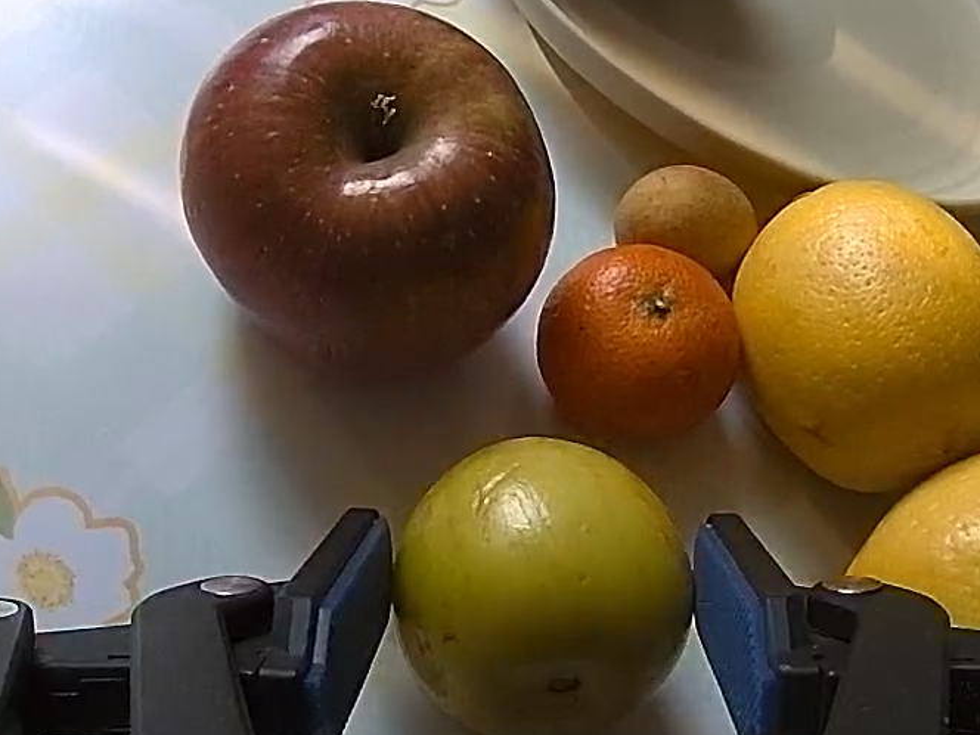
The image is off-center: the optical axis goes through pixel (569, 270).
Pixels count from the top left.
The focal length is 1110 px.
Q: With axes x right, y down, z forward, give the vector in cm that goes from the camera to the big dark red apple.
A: (-2.6, -1.2, 16.8)
